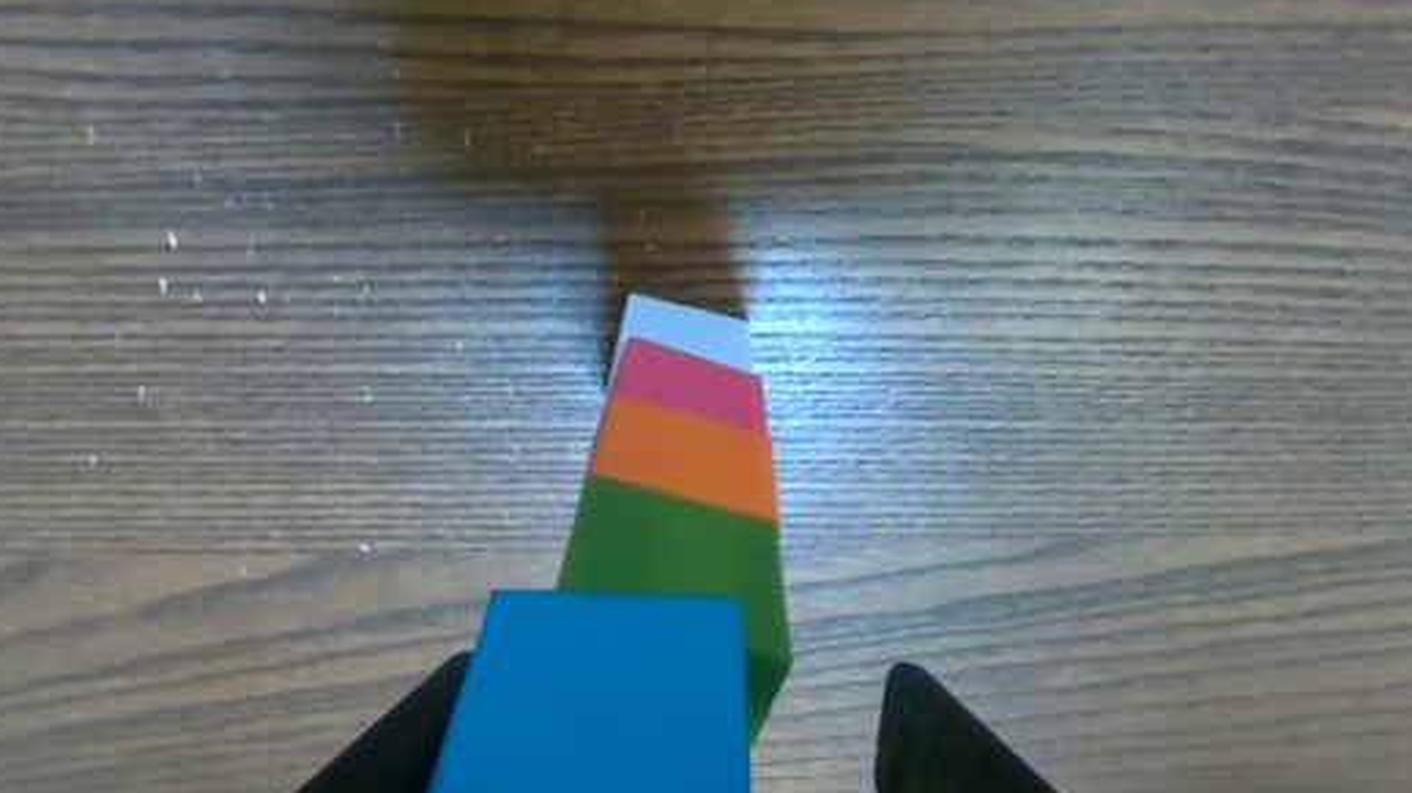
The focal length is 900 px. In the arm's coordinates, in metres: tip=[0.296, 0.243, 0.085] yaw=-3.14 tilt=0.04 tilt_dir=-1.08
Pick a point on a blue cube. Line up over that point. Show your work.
Blue cube: pixel (595, 750)
Spot straight below the gripper: (699, 358)
Gap right in the picture ≈ -0.007 m
Gap up in the picture ≈ 0.013 m, ignoring height (the point only appears below the landing spot because of the viewpoint)
Picture right, in the arm's axes = (cos(yaw), sin(yaw)) = (cos(-3.14), sin(-3.14)) = (-1.000, -0.002)
Picture up, in the arm's axes = (-sin(yaw), cos(yaw)) = (0.002, -1.000)
Move = gap right × picture right + gap up × picture up = -0.007 × (-1.000, -0.002) + 0.013 × (0.002, -1.000) = (0.007, -0.013) m
Target = tip + move = (0.296, 0.243) + (0.007, -0.013) = (0.303, 0.230) m
Length of the move = √(0.007² + (-0.013)²) = 0.015 m
Lined up before the move (within 0.02 m)? 0.015 < 0.02, so yes
